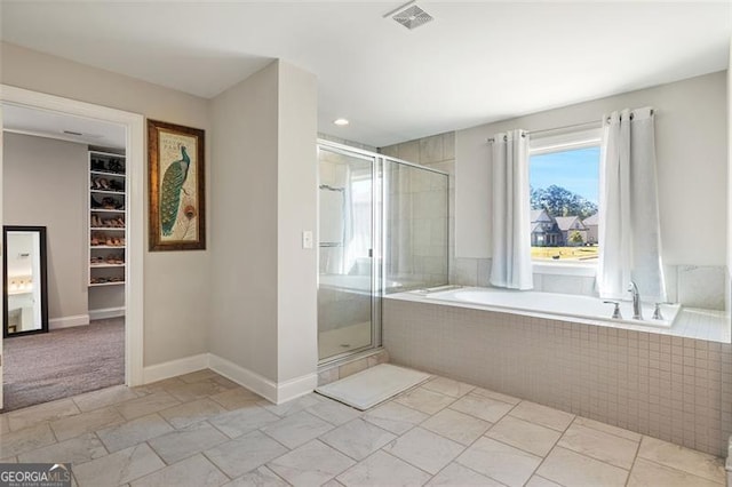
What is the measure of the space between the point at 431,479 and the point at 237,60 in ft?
9.10

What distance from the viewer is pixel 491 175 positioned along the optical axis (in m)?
4.04

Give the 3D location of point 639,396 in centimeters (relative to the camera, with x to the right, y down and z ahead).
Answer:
(162, 90, 225)

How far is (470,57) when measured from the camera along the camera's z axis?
8.45 ft

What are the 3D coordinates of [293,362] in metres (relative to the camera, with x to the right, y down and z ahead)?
(-0.52, 0.85, 2.71)

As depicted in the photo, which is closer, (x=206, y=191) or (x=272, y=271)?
(x=272, y=271)

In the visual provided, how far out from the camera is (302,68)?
272cm

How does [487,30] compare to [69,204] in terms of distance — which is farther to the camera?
[69,204]

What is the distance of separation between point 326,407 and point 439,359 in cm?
107

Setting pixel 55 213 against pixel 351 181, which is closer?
pixel 351 181

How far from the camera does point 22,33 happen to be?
7.50ft

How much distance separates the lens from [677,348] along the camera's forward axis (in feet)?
7.02

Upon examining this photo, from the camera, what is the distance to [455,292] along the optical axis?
3.92 m

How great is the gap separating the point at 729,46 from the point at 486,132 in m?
1.94

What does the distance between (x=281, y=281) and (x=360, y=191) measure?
4.21 ft

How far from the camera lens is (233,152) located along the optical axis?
3.05 metres

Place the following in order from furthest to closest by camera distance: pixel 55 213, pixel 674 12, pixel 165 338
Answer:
pixel 55 213
pixel 165 338
pixel 674 12

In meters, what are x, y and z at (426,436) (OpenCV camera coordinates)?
(0.34, 1.10, 2.17)

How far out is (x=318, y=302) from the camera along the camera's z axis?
307 centimetres

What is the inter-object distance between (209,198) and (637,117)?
359cm

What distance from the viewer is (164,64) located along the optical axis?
2.67 meters

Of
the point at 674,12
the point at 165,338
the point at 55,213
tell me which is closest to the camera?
the point at 674,12

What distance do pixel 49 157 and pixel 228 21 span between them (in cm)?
395
